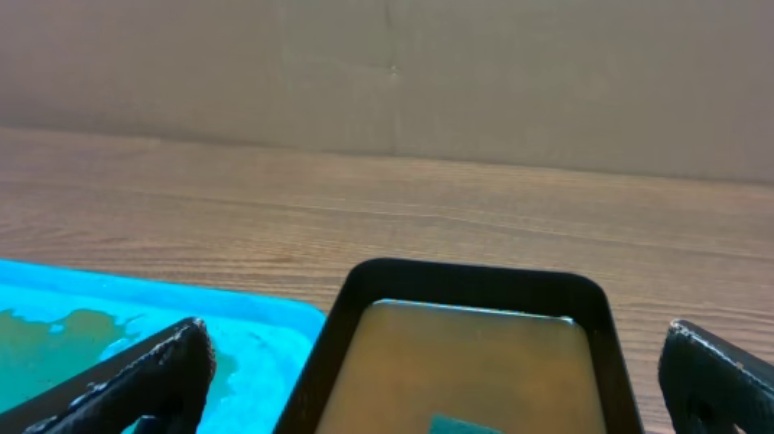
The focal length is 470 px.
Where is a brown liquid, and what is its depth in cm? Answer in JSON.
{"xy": [487, 368], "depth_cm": 31.6}
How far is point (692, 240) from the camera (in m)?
0.469
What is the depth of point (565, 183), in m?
0.585
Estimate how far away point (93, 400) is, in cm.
6.3
